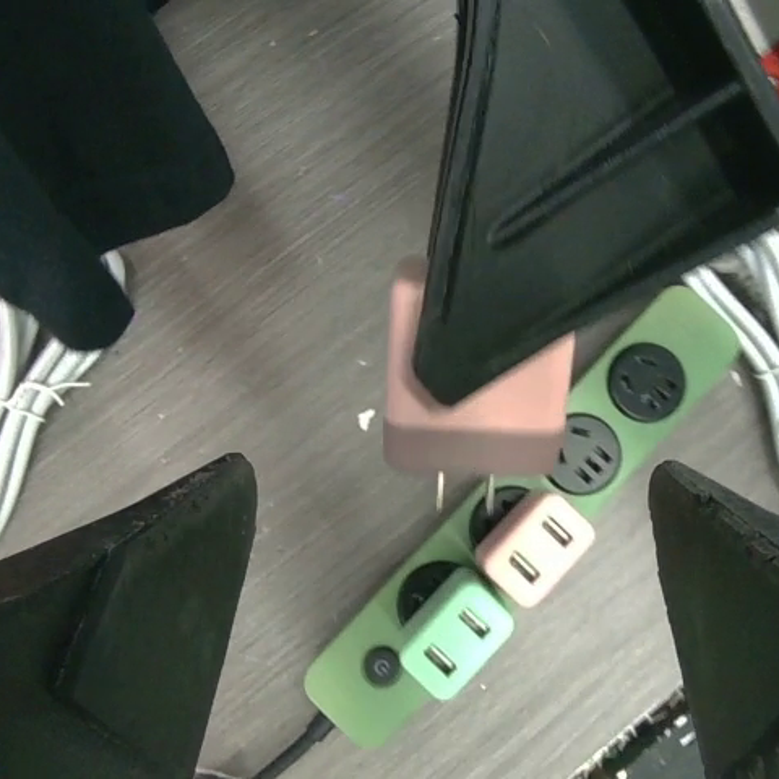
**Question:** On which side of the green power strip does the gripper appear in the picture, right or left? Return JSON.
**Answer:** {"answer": "right"}

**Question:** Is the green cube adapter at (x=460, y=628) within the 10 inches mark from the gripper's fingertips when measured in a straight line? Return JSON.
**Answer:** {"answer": true}

